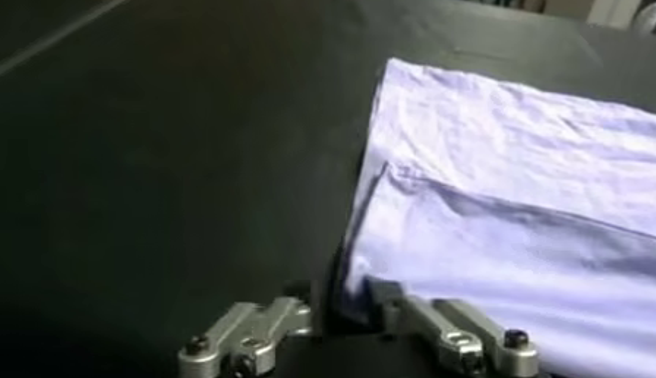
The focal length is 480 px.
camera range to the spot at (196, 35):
47 centimeters
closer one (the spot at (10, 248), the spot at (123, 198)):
the spot at (10, 248)
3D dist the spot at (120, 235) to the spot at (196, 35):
27 centimeters
